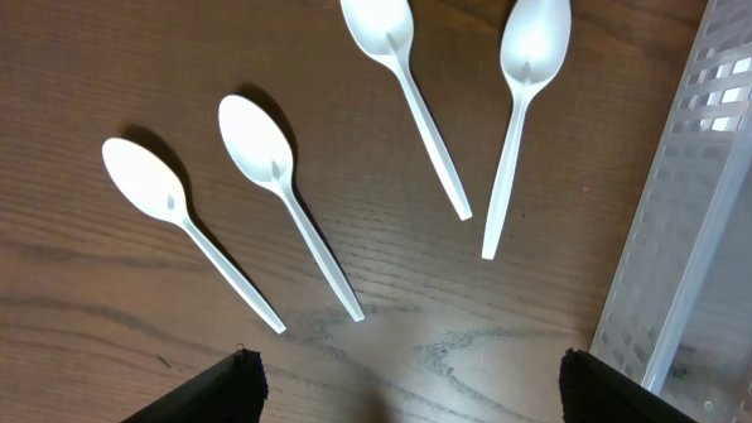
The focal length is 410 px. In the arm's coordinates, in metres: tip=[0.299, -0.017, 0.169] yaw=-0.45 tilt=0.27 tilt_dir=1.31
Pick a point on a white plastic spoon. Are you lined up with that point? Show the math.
White plastic spoon: pixel (146, 182)
Going straight down, the gripper lands at: (419, 227)
Offset right in the image ≈ -0.180 m
Offset up in the image ≈ 0.028 m
Image right, in the arm's axes = (cos(yaw), sin(yaw)) = (cos(-0.45), sin(-0.45)) = (0.900, -0.435)
Image up, in the arm's axes = (-sin(yaw), cos(yaw)) = (0.435, 0.900)
Move = offset right × image right + offset up × image up = -0.180 × (0.900, -0.435) + 0.028 × (0.435, 0.900) = (-0.150, 0.103) m
New position = tip + move = (0.299, -0.017) + (-0.150, 0.103) = (0.149, 0.086) m
Distance to move = √((-0.150)² + 0.103²) = 0.182 m
Lined up (within 0.02 m)? 0.182 ≥ 0.02, so no
